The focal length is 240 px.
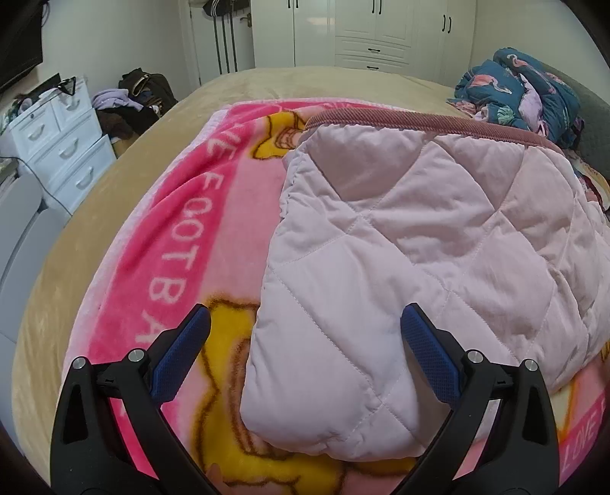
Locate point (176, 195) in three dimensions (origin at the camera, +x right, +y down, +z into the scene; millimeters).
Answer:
(-171, -63, 275)

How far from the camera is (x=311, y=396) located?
0.089 m

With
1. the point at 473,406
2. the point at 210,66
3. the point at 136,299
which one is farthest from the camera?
the point at 210,66

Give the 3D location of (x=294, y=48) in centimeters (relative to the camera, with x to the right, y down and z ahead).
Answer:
(-9.9, -190.8, 172.2)

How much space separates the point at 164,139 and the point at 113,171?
15.0 cm

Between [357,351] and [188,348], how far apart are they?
0.077 meters

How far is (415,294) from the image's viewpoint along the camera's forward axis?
11.8 cm

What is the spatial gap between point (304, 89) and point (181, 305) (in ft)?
2.680

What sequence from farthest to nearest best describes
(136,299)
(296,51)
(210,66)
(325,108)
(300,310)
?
(210,66)
(296,51)
(325,108)
(136,299)
(300,310)

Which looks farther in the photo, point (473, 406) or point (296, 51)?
point (296, 51)

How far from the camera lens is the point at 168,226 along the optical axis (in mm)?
254

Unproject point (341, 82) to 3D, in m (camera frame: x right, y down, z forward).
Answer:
(0.157, -0.697, 0.842)

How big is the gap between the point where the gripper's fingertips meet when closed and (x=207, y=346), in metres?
0.102

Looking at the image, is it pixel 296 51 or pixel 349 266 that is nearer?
pixel 349 266

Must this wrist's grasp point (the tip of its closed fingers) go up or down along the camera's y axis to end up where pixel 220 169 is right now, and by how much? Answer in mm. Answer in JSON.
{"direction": "up", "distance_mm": 143}

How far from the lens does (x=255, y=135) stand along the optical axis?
0.376 meters

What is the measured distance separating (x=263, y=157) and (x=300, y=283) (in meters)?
0.279

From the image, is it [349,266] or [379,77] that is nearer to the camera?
[349,266]

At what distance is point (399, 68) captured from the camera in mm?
1840

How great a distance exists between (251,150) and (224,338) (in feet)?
0.992

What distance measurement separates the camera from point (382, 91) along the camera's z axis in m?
0.772

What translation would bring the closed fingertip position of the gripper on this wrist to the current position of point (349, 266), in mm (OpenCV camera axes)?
(26, -21, 3)

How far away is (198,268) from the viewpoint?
0.218 meters

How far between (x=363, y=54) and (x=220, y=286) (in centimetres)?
257.8

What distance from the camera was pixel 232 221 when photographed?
0.862 feet

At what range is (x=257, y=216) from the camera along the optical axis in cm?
26.8

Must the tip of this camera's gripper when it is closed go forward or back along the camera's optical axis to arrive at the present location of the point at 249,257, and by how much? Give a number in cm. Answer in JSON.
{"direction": "forward", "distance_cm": 10.0}
